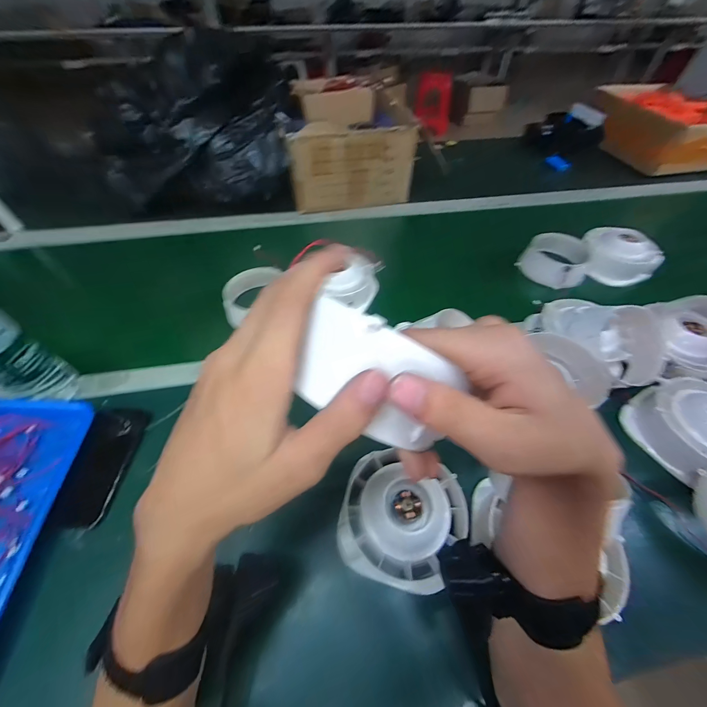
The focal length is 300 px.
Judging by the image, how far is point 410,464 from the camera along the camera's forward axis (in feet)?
0.518

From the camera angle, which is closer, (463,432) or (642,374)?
(463,432)

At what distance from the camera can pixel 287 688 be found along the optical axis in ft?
0.989

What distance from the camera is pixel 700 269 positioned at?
0.861 m

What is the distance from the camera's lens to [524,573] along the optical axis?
0.679 feet

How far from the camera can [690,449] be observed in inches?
14.44

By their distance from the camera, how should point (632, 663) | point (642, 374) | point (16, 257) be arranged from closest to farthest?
point (632, 663), point (642, 374), point (16, 257)

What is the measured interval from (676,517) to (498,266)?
0.701 m

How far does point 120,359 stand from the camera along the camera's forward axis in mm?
952

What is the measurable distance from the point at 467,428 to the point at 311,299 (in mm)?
91

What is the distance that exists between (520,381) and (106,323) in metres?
1.133

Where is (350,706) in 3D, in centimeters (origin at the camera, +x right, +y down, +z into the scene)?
(-0.3, 36.1, 30.8)

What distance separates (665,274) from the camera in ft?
3.141

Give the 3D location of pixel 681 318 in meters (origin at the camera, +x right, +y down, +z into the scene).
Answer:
(0.509, -0.054, 0.466)

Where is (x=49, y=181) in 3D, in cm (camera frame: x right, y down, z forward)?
(-78.8, -44.6, 77.9)

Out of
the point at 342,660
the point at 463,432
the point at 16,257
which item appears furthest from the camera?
the point at 16,257

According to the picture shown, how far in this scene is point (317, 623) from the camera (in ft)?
1.136

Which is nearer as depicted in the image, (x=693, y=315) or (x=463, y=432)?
(x=463, y=432)

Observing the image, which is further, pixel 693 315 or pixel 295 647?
pixel 693 315

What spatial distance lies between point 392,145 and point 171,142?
1.558 ft

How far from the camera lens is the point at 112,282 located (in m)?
0.896

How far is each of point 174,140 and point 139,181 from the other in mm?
125

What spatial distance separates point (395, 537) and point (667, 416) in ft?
1.256
